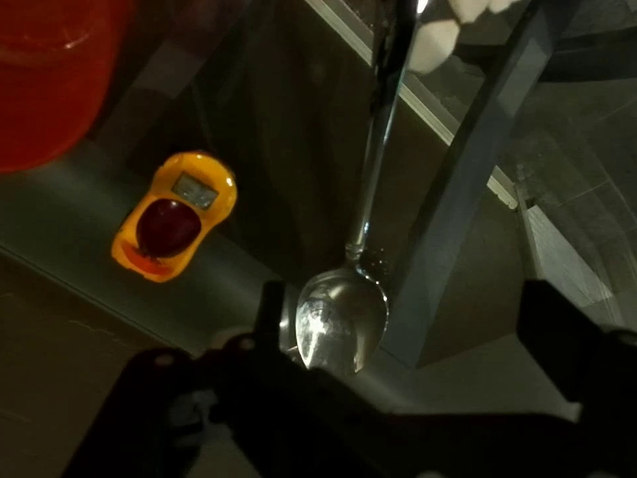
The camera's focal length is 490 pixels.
Give me the depth of pixel (101, 110). Answer: 196 millimetres
Find the real distance, not the image one, between pixel (21, 54) and pixel (477, 236). Answer: 181 millimetres
Would pixel (21, 54) be more than 300 millimetres from the camera in this shot? Answer: no
Estimate the distance between the camera and pixel (477, 236). Answer: 202 millimetres
Report the depth value at pixel (546, 193). Answer: 182 millimetres
